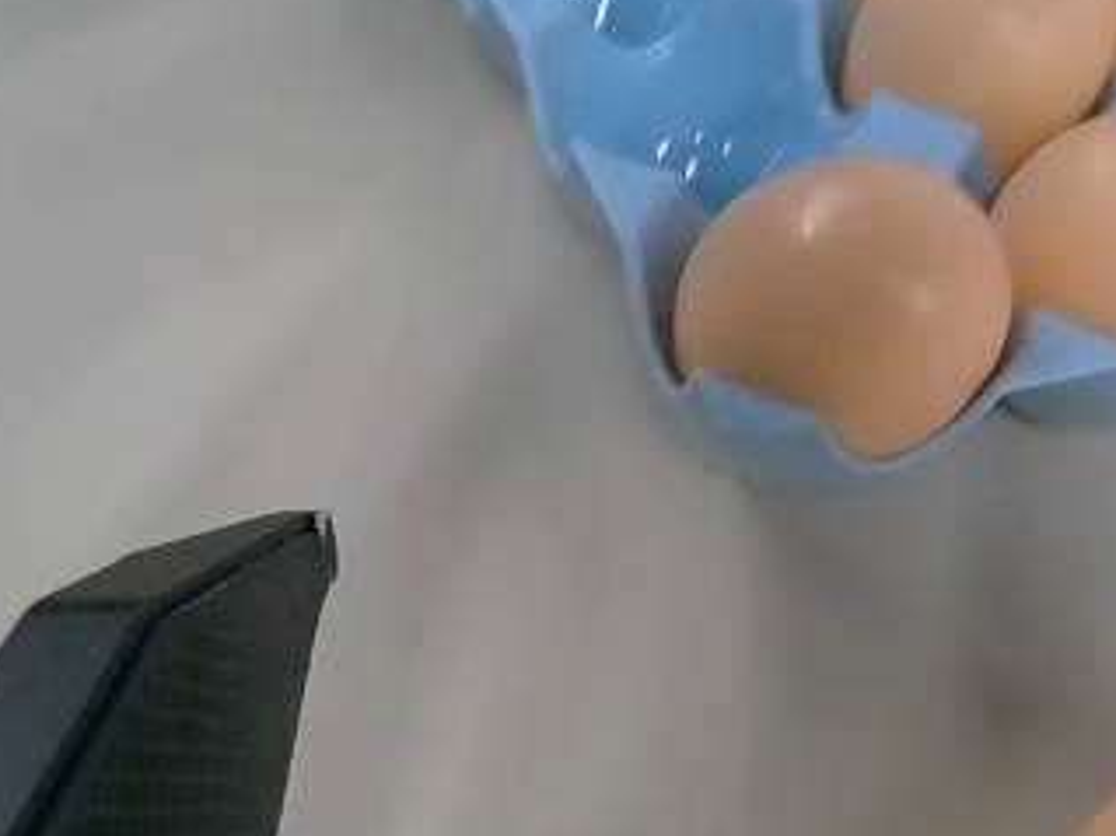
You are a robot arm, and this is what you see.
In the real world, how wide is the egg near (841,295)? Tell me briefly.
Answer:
About 0.041m, judging by the image.
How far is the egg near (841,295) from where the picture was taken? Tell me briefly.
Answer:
Close to 0.172m.
